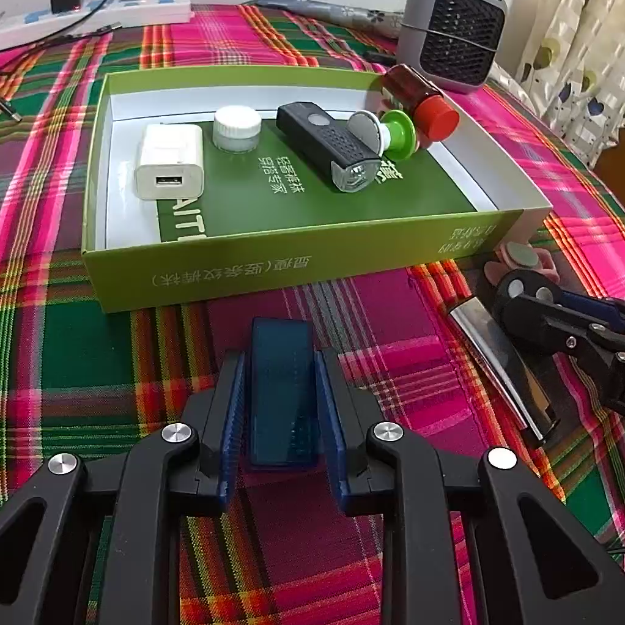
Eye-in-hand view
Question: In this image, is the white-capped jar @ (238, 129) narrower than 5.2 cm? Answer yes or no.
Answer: Yes.

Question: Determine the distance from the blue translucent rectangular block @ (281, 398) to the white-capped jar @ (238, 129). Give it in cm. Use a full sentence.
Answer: A string stretched from the blue translucent rectangular block @ (281, 398) to the white-capped jar @ (238, 129) would measure 14 cm.

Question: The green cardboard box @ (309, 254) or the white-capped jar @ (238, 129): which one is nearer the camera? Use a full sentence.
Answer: Of the green cardboard box @ (309, 254) and the white-capped jar @ (238, 129), the one in front from the camera's view is the green cardboard box.

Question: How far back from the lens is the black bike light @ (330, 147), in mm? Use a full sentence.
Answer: The black bike light @ (330, 147) has a depth from the camera of 187 mm.

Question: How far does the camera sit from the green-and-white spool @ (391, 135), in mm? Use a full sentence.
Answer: The green-and-white spool @ (391, 135) is at a depth of 208 mm.

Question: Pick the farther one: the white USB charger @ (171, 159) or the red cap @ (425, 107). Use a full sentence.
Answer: Given the white USB charger @ (171, 159) and the red cap @ (425, 107), the farther one from the lens is the red cap.

